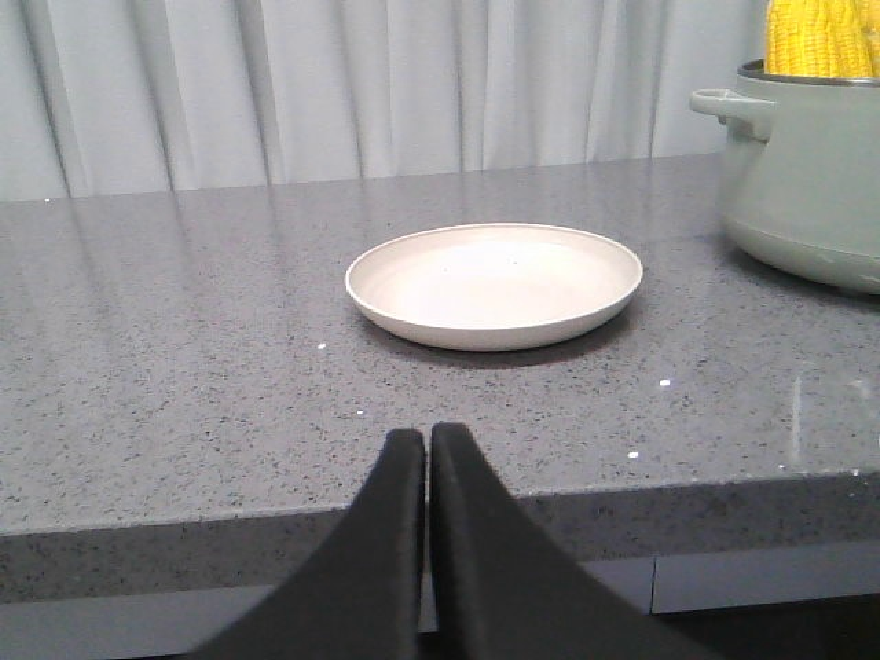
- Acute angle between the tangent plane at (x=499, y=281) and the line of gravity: 88 deg
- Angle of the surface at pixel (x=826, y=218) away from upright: 3 deg
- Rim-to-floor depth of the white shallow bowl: 2.2 cm
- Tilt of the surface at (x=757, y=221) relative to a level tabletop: 89 deg
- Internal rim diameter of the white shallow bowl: 18.9 cm
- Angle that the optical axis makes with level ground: 26 deg
